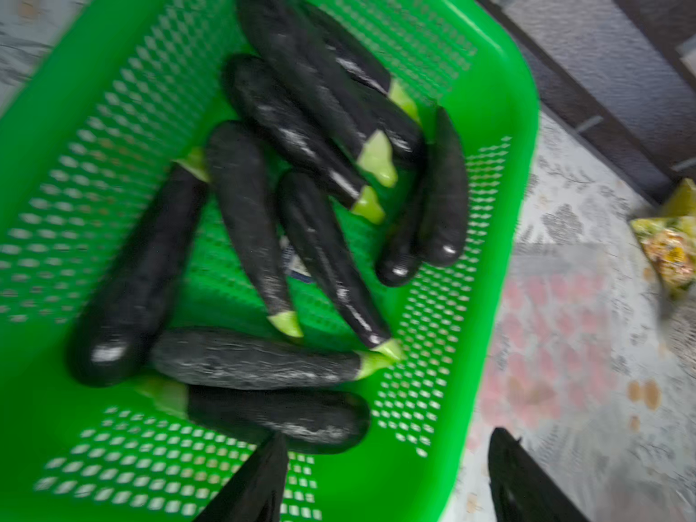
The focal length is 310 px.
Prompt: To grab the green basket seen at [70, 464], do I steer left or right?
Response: left

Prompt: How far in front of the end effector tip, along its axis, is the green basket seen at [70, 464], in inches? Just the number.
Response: 1.1

